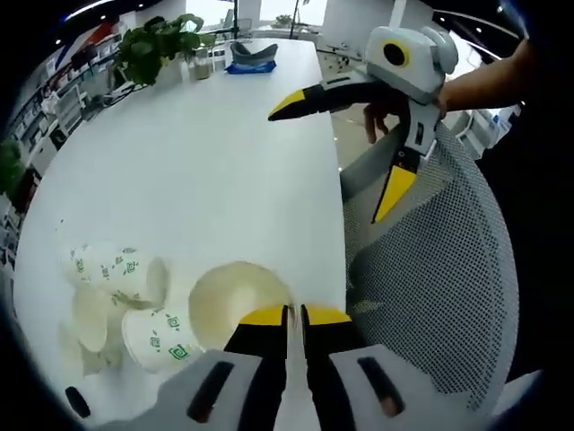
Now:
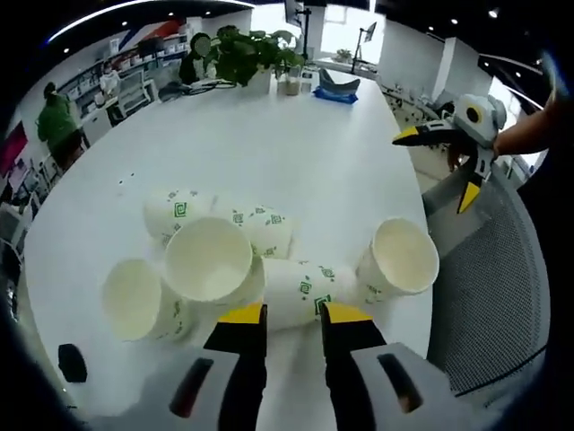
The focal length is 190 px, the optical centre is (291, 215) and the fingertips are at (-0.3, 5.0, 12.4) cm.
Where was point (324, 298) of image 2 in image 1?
[176, 348]
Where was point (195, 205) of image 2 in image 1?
[86, 259]
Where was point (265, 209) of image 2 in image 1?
[125, 256]
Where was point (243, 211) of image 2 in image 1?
[106, 265]
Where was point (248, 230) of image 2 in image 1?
[115, 281]
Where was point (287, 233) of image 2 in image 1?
[141, 278]
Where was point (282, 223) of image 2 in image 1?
[135, 270]
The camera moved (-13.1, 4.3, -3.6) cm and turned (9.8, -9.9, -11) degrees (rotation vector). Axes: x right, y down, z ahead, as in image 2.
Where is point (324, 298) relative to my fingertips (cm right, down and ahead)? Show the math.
Match in image 1: (176, 348)
Lens distortion: too large to triangulate
Depth by eye ≈ 14.2 cm
Right of the camera ≈ 2.6 cm
Down from the camera ≈ 6.7 cm
Offset = (right, down, depth) - fingertips = (2.6, 6.7, 14.2) - (-0.3, 5.0, 12.4) = (2.9, 1.7, 1.8) cm
Between the fingers? no
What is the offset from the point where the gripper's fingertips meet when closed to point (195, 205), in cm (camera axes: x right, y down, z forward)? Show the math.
Match in image 1: (86, 259)
Lens distortion: too large to triangulate
Depth by eye ≈ 19.4 cm
Right of the camera ≈ -10.8 cm
Down from the camera ≈ -1.1 cm
Offset = (right, down, depth) - fingertips = (-10.8, -1.1, 19.4) - (-0.3, 5.0, 12.4) = (-10.5, -6.1, 7.0) cm
Between the fingers? no
